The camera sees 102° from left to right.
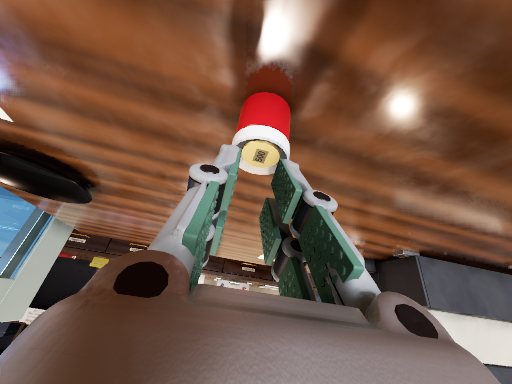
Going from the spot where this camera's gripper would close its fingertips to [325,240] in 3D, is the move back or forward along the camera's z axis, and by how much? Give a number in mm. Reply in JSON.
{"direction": "back", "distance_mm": 56}

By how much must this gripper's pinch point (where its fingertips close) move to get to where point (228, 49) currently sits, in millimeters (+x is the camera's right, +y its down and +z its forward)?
(-14, -94, 1)

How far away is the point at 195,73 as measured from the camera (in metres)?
0.146

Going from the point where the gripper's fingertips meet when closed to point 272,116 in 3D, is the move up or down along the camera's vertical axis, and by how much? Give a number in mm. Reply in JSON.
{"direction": "up", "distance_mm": 56}

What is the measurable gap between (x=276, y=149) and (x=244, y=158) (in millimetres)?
24

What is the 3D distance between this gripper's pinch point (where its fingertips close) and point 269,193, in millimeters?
157

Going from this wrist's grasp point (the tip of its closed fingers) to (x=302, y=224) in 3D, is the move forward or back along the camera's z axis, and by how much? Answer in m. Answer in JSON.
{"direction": "back", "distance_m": 0.035}

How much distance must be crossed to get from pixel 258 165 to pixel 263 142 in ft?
0.076

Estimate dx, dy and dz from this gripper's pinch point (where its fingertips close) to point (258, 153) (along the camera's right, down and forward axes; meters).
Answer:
(0.004, -0.029, 0.003)

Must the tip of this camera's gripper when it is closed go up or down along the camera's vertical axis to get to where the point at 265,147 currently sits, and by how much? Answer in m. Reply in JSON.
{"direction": "up", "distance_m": 0.032}

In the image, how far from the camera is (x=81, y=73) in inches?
6.21

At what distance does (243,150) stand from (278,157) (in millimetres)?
23

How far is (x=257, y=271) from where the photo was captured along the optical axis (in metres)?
1.596

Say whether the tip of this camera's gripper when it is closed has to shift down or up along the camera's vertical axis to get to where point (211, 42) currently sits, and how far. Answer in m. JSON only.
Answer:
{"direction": "up", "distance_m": 0.097}

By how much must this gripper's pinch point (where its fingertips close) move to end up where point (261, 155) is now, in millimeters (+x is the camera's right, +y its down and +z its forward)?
(6, -28, 4)

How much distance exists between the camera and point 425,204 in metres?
0.259

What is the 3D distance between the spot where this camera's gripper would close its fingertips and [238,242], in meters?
0.419

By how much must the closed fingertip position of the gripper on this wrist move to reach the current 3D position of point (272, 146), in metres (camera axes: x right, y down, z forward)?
(0.013, -0.032, -0.004)

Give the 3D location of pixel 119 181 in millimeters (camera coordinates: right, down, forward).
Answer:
(-205, -16, 309)

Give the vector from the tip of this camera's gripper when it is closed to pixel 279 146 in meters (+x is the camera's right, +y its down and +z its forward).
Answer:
(0.018, -0.034, 0.003)
